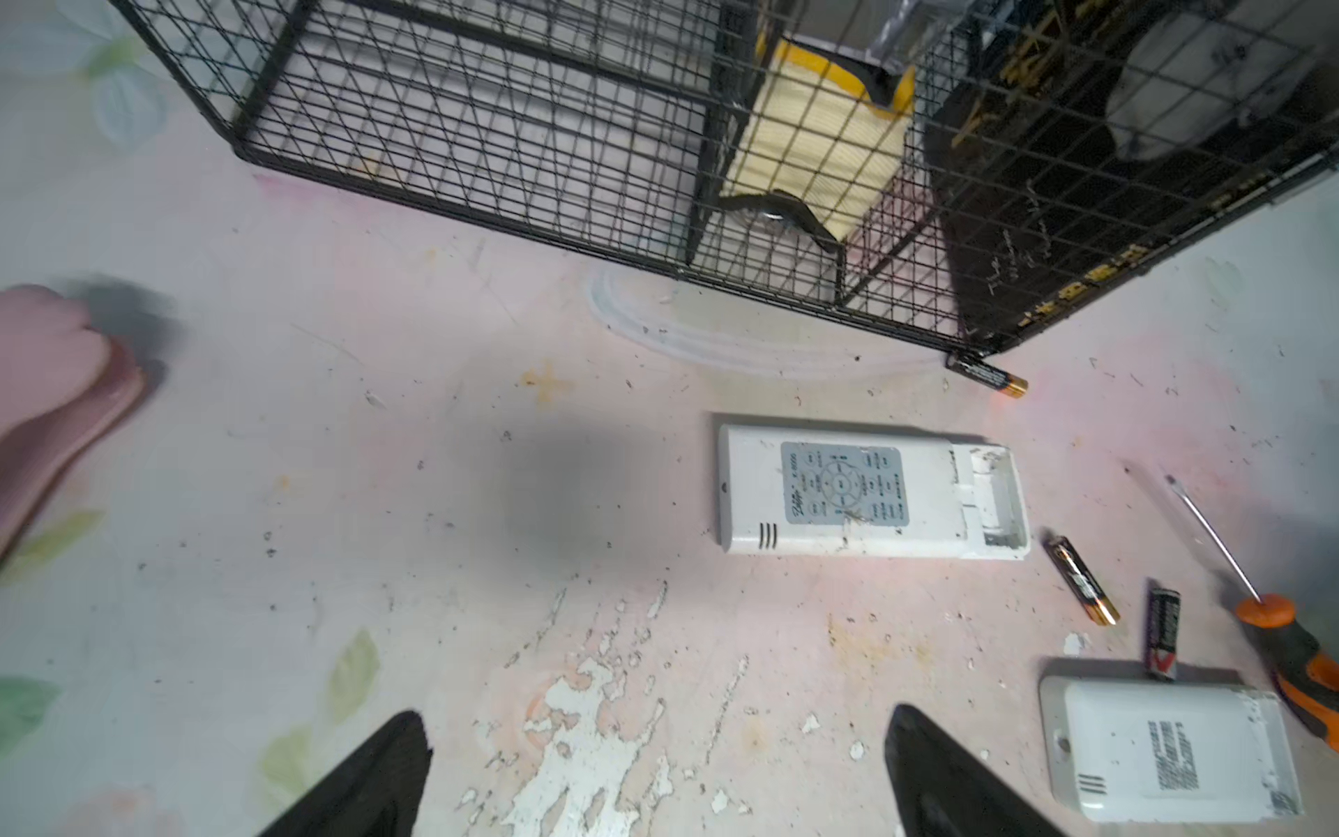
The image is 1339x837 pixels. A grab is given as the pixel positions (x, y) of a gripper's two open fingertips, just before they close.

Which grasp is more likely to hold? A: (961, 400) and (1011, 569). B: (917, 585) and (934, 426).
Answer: B

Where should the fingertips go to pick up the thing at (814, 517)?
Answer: [[863, 416], [880, 582]]

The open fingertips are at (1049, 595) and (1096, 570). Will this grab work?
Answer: Yes

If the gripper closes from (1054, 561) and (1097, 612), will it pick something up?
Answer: No

